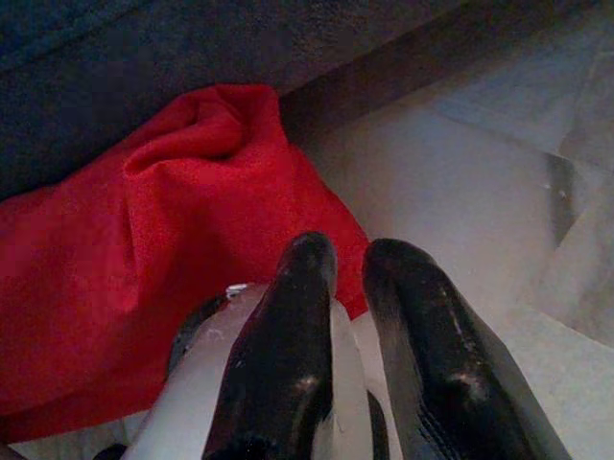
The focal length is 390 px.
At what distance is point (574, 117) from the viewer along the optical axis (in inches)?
17.45

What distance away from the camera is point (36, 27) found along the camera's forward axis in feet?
0.50

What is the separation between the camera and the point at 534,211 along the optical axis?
0.43m

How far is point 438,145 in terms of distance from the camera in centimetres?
47.4

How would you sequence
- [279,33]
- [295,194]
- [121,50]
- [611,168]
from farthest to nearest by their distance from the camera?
[611,168] → [295,194] → [279,33] → [121,50]

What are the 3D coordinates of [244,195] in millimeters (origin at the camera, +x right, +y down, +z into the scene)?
(-32, -15, 195)

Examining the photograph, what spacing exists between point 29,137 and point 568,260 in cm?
48.6

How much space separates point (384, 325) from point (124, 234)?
15.2 cm

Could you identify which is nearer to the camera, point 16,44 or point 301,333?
point 301,333

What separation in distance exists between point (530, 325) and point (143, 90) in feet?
1.39

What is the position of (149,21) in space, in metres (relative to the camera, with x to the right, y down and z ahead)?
(-0.067, -0.087, 0.164)

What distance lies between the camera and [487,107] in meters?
0.47

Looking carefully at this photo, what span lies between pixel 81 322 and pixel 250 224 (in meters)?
0.11

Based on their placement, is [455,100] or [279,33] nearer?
[279,33]

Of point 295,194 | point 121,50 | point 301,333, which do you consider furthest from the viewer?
point 295,194

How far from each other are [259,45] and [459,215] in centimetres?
33.6

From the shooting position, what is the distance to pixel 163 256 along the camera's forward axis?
0.611 ft

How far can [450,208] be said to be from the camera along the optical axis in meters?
0.46

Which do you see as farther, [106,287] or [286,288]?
[106,287]

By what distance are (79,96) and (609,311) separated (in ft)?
1.63

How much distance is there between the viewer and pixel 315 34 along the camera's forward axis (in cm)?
20.7

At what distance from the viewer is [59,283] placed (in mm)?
206

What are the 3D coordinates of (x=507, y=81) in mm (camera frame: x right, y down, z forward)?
(242, -174, 468)
